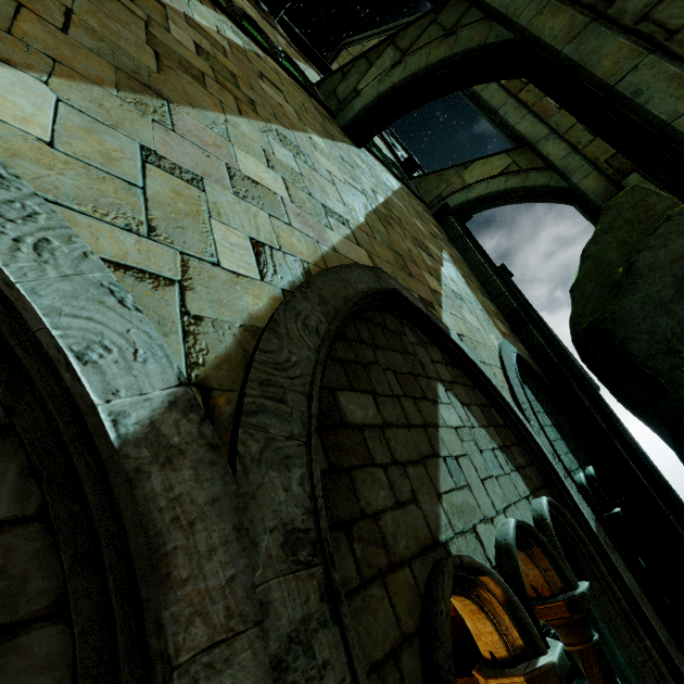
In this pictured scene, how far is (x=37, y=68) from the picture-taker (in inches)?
67.0

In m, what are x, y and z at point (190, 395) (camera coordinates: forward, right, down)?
(1.21, -0.53, 0.19)

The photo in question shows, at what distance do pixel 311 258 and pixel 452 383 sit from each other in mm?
1864

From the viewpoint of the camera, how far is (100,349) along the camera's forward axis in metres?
1.07

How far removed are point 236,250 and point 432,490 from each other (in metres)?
1.87

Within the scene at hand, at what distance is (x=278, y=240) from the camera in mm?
2465

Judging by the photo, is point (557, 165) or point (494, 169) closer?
point (557, 165)

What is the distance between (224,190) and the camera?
7.62 ft

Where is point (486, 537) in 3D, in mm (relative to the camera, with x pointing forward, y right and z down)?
(2270, 945, 1278)

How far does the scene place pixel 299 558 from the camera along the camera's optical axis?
114 cm

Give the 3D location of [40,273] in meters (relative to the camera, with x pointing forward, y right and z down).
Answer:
(1.07, -0.93, -0.21)

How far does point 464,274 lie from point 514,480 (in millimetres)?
5805

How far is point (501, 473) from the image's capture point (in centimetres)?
304

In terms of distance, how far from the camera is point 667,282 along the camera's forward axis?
5.47m

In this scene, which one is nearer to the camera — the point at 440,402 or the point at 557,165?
the point at 440,402

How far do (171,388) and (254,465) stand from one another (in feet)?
1.28

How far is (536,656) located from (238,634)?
178 centimetres

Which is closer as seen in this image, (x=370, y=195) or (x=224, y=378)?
(x=224, y=378)

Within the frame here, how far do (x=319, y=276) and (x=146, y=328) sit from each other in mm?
1402

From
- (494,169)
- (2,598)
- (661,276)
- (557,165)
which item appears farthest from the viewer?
(494,169)

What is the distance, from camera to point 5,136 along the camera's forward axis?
135cm

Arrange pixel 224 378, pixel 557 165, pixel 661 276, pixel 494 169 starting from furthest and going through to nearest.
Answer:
pixel 494 169
pixel 557 165
pixel 661 276
pixel 224 378

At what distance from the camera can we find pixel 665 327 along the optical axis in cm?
530
